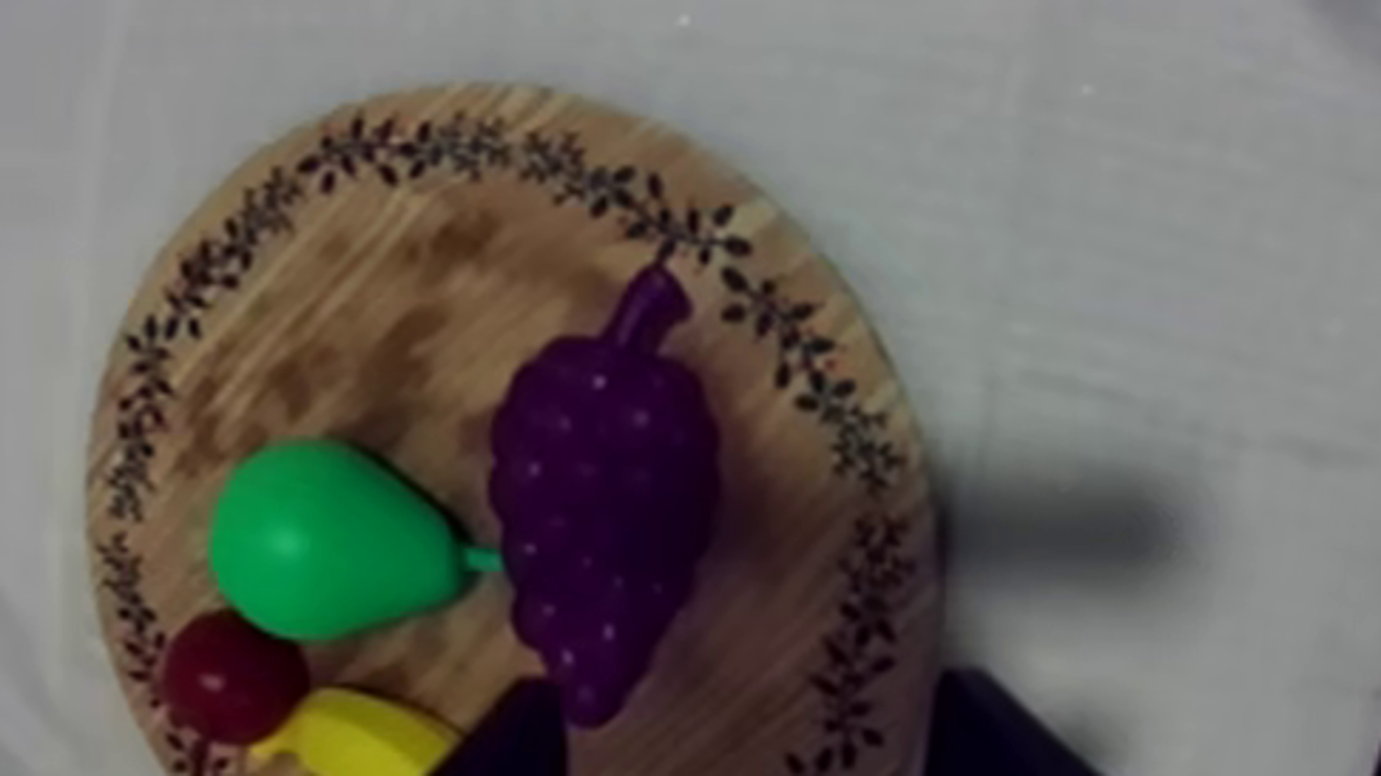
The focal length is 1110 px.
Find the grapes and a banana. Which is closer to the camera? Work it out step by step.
Grapes: pixel (600, 504), depth ≈ 30.8 cm
Banana: pixel (370, 746), depth ≈ 35.2 cm
Depths: 30.8 < 35.2
Answer: grapes
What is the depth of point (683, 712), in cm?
36.4
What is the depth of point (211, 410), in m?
0.38
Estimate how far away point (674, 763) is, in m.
0.37
